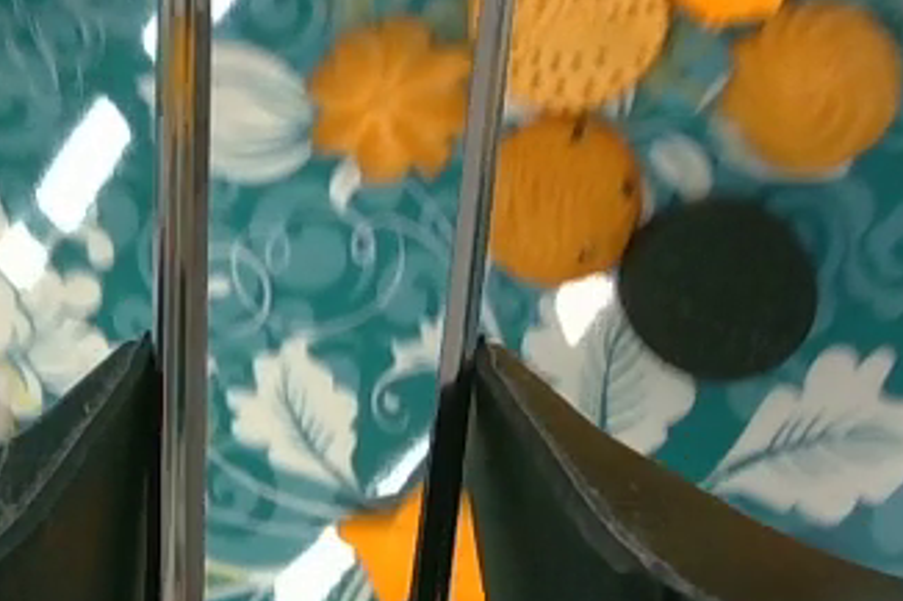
Q1. With y pointing up, when moving the mouse from the orange flower at (389, 95) to the black disc, is the vertical offset positive or negative?
A1. Negative

Q2. With only leftward moves allowed in the camera's view, which of the black disc or the orange flower at (389, 95) should be moved to close the gap between them?
A2. The black disc

Q3. Suppose I flip the picture like a mirror. Where does the black disc land relative to the orange flower at (389, 95): right or left?
A3. Left

